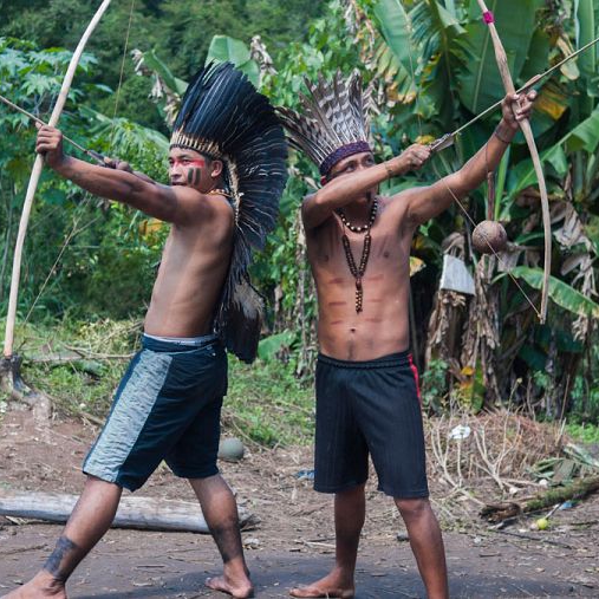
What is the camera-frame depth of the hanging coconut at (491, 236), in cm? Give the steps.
Edges: (470, 237), (507, 237)
Real span parallel to the image plane ≈ 15.3 cm
Span in the image = 507 - 470 = 37 px
Focal length ≈ 1060 px
Distance from the camera = focal length × real span / span in the image = 1060 × 15.3 / 37 = 438.3 cm
